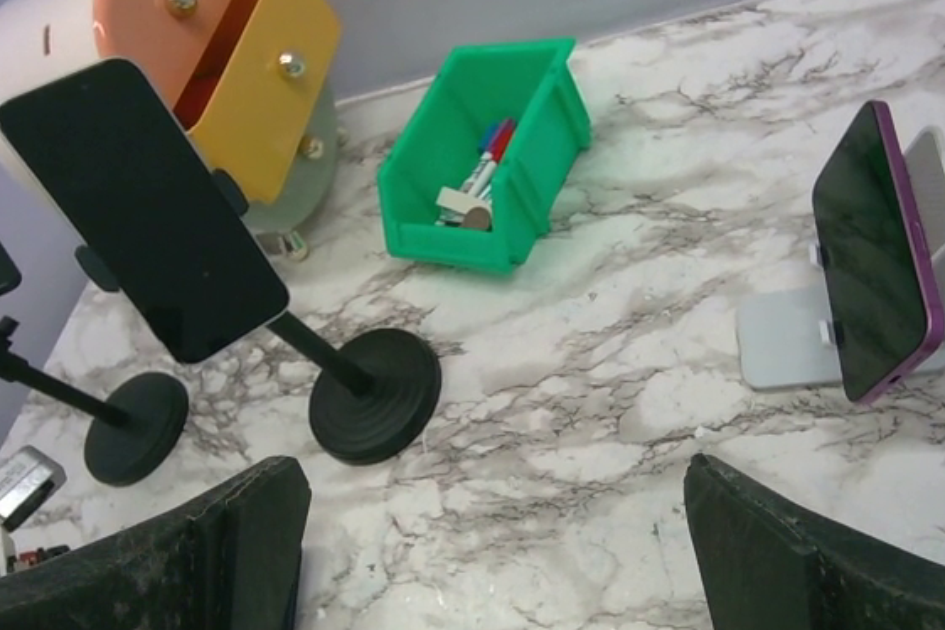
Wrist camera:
Prompt: If the left half of the photo were blacked out, could you still see the purple-edged phone?
Response: yes

Prompt: Suppose the image were accidentally flipped left-to-right. On which side of centre would the purple-edged phone then be, right or left?
Response: left

